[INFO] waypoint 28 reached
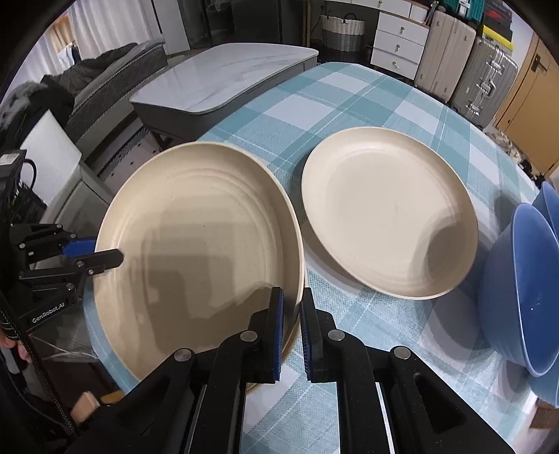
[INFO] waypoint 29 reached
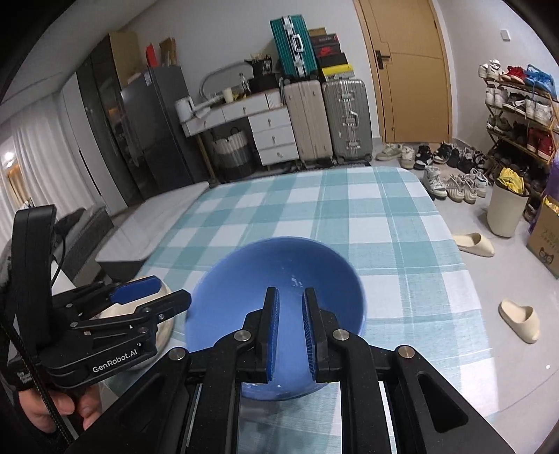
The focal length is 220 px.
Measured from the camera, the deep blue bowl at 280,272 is 251 millimetres away.
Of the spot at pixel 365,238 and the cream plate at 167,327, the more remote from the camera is the spot at pixel 365,238.
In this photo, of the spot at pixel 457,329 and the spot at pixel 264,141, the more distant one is the spot at pixel 264,141.
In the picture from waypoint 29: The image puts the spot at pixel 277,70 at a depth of 1383 millimetres.
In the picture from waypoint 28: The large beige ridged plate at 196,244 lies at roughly 160 millimetres from the camera.
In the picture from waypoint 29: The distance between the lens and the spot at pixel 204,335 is 183 millimetres.
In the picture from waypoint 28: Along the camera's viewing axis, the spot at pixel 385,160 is 227 millimetres out.
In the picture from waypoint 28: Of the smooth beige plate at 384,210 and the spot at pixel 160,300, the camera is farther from the smooth beige plate at 384,210.
